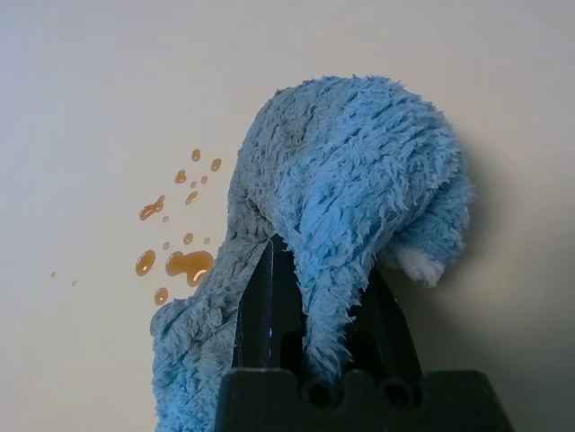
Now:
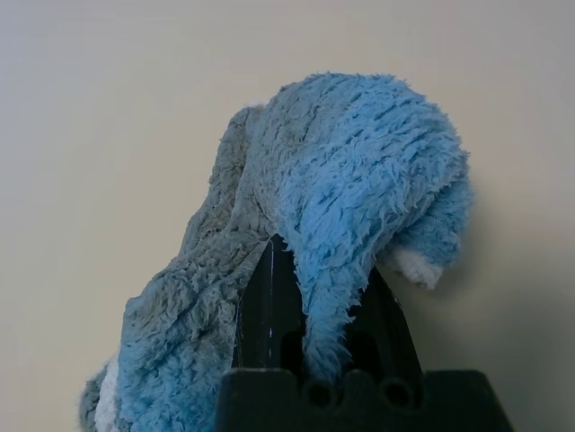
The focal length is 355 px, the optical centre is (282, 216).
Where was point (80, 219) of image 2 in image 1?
[124, 244]
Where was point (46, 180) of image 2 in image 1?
[93, 219]
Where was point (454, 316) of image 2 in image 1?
[497, 251]
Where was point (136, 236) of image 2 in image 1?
[172, 247]
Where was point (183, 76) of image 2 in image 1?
[194, 98]
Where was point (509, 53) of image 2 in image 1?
out of view
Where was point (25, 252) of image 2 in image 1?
[84, 284]
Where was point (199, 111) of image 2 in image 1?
[213, 123]
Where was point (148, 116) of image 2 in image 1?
[170, 141]
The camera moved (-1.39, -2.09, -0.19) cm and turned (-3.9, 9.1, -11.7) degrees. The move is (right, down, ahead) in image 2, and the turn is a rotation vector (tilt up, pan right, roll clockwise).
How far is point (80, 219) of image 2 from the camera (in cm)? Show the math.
In image 1: (124, 244)
Lens distortion: small
Without the rotation = (124, 244) rotated by (3.9, -9.1, 11.7) degrees = (51, 180)
Shift in y = 180 - 219 = -39 px
Pixels from centre = 180 - 216 = -36 px
Depth = (focal length × move down - pixels from centre × move ahead) / shift = (355 × (-2.09) - (-36) × (-0.19)) / (-39) = (-741.95 - 6.84) / (-39) = -748.79 / (-39) = 19.2 cm
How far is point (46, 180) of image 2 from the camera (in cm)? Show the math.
In image 1: (93, 219)
Lens distortion: small
Without the rotation = (93, 219) rotated by (3.9, -9.1, 11.7) degrees = (19, 145)
Shift in y = 145 - 180 = -35 px
Pixels from centre = 145 - 216 = -71 px
Depth = (focal length × move down - pixels from centre × move ahead) / shift = (355 × (-2.09) - (-71) × (-0.19)) / (-35) = (-741.95 - 13.49) / (-35) = -755.44 / (-35) = 21.6 cm
